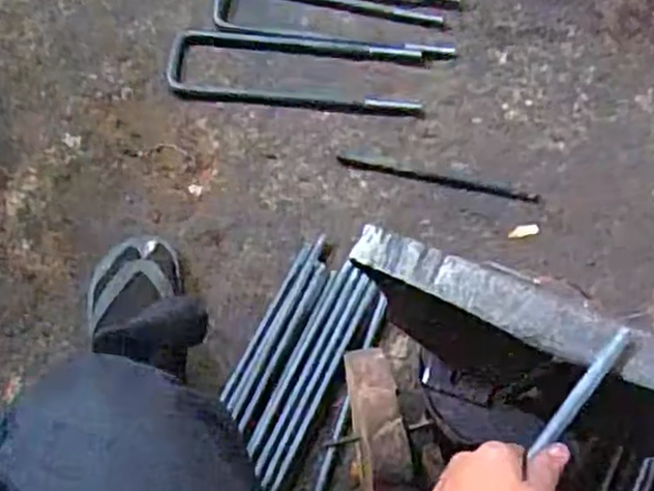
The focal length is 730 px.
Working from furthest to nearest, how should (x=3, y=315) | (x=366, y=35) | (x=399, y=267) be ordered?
(x=366, y=35)
(x=3, y=315)
(x=399, y=267)

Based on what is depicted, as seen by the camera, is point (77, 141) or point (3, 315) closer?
point (3, 315)

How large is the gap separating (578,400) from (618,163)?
0.616 metres

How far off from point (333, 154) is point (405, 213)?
0.130 m

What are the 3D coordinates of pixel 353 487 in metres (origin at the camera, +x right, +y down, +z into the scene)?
(0.030, 0.277, 0.835)

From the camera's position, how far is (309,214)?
3.184 feet

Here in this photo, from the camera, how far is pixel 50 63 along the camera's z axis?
1.061 m

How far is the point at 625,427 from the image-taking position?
0.813 m

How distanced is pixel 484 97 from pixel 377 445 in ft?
1.925

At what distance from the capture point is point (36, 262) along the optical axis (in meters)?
0.932

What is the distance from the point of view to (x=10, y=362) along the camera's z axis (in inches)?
34.96

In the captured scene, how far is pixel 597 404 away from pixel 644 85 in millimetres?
538

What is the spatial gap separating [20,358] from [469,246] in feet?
1.905

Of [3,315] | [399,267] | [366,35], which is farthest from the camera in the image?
[366,35]

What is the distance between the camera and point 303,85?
106.8 cm

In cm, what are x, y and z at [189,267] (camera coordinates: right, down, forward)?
(-17.0, 2.8, 91.0)

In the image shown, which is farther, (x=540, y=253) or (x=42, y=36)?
(x=42, y=36)

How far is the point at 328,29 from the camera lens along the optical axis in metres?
1.118

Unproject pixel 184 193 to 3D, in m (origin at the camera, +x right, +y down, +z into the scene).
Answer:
(-0.192, -0.070, 0.989)

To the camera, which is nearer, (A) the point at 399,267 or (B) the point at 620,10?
(A) the point at 399,267

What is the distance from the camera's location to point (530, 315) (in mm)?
542

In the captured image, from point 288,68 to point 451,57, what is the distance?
246mm

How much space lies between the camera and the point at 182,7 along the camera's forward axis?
1107 mm
